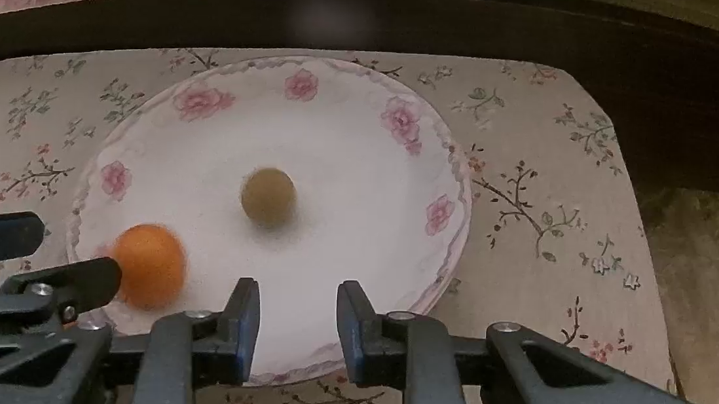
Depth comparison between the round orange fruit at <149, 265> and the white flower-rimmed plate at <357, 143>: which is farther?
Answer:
the white flower-rimmed plate
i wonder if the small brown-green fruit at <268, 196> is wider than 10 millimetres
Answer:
yes
